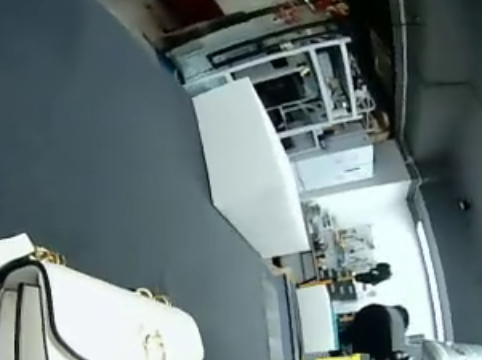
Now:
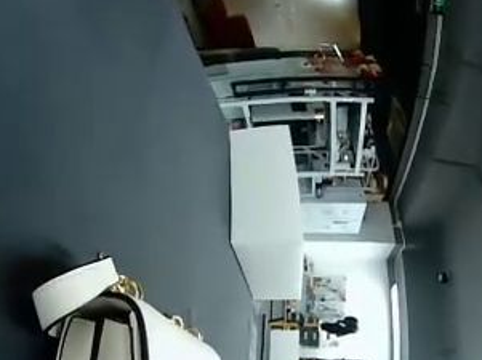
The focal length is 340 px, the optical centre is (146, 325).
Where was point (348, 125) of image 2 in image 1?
[333, 70]
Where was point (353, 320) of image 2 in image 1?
[385, 266]
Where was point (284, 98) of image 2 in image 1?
[263, 58]
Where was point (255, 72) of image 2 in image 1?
[229, 39]
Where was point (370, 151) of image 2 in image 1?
[362, 91]
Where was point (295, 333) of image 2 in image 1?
[322, 287]
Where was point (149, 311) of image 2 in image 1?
[66, 272]
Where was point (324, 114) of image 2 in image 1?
[307, 65]
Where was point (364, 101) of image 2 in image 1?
[341, 42]
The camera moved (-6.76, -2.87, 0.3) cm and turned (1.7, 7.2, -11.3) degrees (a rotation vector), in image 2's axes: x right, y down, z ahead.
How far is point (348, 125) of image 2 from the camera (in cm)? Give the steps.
In image 1: (333, 70)
Lens distortion: too large to triangulate
Depth ≈ 313.5 cm
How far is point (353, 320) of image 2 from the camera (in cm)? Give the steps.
In image 1: (385, 266)
Lens distortion: too large to triangulate
Depth ≈ 484.3 cm
